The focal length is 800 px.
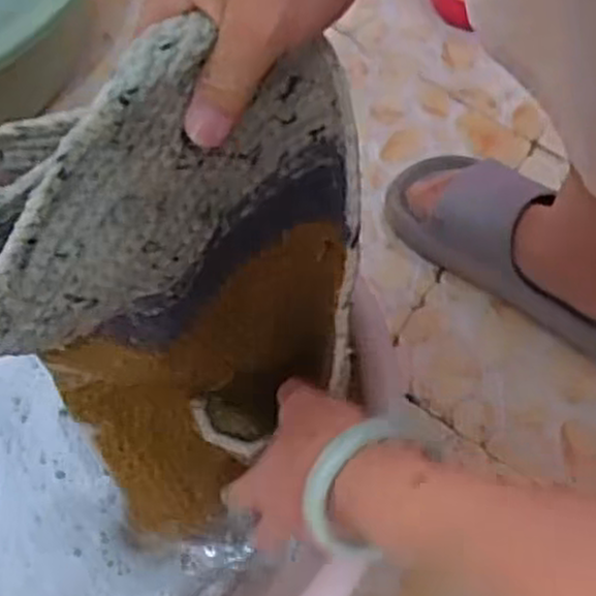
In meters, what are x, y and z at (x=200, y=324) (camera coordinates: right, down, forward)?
(-0.059, 0.017, 0.484)

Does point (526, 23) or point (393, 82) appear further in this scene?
point (393, 82)

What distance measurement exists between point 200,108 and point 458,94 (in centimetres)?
52.8

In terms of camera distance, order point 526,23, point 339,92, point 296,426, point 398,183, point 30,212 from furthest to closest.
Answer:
point 398,183
point 526,23
point 296,426
point 339,92
point 30,212

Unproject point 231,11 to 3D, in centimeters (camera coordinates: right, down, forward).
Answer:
(-2.6, -11.3, 32.4)

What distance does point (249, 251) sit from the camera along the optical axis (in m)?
0.453

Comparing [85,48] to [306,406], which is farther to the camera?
[85,48]

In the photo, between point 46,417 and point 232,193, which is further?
point 46,417

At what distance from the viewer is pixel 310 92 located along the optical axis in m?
0.371

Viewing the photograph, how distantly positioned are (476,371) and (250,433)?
10.25 inches

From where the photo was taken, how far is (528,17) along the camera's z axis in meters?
0.496

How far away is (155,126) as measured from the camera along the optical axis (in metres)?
0.339

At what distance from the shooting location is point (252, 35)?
1.065 feet

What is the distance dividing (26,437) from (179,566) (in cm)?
15.5

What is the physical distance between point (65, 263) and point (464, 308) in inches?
17.73

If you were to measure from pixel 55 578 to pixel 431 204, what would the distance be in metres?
0.440

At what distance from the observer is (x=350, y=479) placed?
1.200ft

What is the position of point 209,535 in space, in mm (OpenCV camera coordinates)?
(-66, 176, 581)

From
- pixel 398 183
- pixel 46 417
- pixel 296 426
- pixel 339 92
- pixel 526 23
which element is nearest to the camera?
pixel 339 92

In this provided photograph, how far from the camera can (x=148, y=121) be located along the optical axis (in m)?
0.335

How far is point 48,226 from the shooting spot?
333 millimetres

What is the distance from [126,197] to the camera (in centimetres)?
35.1

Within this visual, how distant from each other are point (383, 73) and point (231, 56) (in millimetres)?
514
